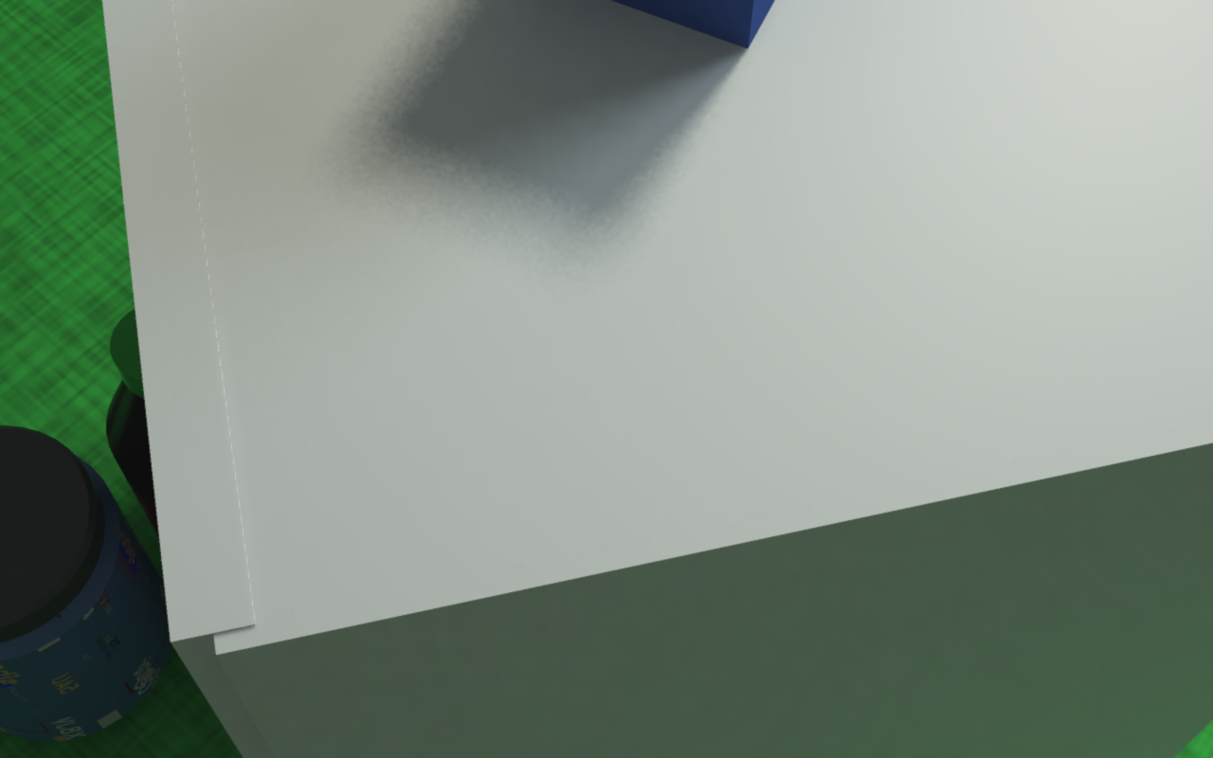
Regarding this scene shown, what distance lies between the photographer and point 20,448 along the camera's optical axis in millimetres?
570

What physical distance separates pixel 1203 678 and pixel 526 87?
230 millimetres

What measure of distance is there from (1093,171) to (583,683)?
134 millimetres

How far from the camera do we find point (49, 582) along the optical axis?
54.5 centimetres

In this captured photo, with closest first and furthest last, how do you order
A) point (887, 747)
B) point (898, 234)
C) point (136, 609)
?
point (898, 234) < point (887, 747) < point (136, 609)

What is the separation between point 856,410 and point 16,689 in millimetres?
400

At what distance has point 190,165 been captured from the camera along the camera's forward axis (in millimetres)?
303

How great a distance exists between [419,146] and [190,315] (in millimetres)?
53

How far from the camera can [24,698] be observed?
1.917ft

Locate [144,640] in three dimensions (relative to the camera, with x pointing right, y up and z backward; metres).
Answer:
(-0.172, -0.097, -0.614)

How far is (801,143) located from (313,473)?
0.109m

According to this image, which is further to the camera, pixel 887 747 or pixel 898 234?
pixel 887 747

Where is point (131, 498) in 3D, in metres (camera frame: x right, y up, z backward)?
(-0.197, -0.050, -0.683)

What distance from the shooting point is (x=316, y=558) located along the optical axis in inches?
10.44

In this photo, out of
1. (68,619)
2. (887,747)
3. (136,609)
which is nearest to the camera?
(887,747)

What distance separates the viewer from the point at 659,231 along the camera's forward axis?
0.297 m

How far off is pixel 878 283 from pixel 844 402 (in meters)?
0.025

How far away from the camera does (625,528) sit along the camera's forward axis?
0.879 feet

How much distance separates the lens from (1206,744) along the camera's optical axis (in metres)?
0.634

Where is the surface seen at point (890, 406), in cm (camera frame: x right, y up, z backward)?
(4.8, -0.5, -27.9)

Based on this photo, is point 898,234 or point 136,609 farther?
point 136,609

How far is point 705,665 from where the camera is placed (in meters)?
0.315

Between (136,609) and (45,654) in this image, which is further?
(136,609)
